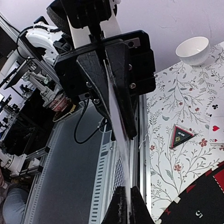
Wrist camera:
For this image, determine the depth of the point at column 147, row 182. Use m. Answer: About 0.326m.
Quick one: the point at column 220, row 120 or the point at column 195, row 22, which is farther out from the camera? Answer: The point at column 195, row 22.
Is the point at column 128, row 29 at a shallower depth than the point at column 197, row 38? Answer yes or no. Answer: No.
